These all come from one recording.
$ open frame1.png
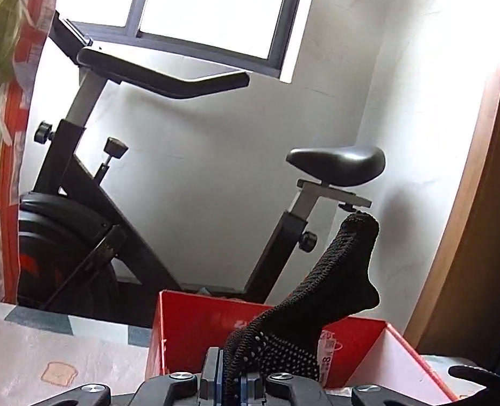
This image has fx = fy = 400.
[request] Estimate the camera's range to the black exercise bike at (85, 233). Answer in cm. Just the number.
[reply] 86.7
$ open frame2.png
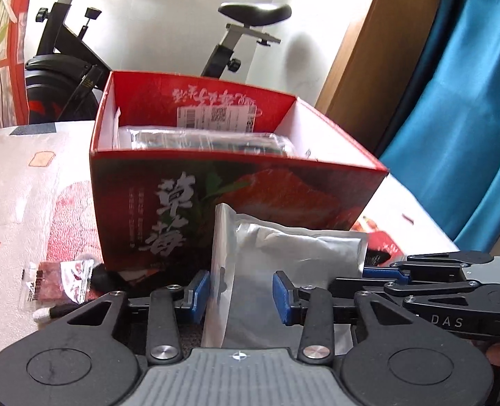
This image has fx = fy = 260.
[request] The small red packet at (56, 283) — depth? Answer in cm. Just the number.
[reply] 17.2
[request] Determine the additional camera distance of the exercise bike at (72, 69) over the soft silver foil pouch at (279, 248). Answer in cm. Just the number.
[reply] 39.6
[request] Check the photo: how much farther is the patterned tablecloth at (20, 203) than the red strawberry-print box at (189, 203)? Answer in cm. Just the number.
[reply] 2.9
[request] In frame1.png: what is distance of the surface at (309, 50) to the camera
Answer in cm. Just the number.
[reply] 118.8
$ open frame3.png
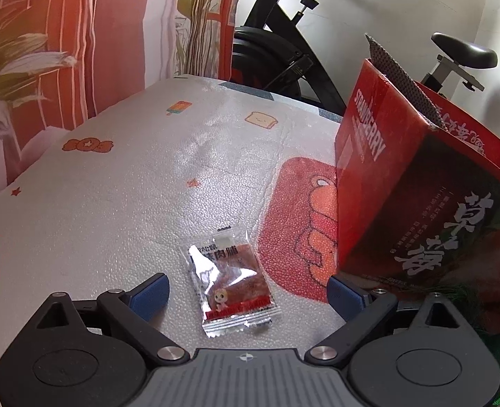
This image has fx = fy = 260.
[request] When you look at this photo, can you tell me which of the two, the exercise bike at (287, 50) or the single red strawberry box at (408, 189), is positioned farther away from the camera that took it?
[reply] exercise bike
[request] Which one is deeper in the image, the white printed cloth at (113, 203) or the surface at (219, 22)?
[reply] surface at (219, 22)
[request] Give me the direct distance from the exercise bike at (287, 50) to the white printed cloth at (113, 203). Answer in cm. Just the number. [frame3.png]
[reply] 72.5
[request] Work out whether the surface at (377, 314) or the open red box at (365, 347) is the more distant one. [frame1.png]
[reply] surface at (377, 314)
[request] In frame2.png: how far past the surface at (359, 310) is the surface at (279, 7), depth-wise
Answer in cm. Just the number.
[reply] 56.0
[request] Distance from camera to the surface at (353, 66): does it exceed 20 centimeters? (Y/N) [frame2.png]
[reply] Y
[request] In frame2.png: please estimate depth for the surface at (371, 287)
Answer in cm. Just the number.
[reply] 16.7
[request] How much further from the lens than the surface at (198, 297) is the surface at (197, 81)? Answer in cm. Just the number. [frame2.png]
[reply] 23.2
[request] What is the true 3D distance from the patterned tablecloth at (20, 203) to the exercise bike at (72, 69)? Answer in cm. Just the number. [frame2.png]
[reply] 60.1
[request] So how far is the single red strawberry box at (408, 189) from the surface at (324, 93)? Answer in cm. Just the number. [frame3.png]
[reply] 74.9
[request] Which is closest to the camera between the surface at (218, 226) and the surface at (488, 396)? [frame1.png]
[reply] surface at (488, 396)
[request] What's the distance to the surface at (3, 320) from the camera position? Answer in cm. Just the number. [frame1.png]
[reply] 47.4
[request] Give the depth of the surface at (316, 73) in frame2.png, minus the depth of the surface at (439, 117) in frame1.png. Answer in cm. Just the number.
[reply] -14.6
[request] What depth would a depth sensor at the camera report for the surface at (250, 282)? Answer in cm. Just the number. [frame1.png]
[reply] 101.4
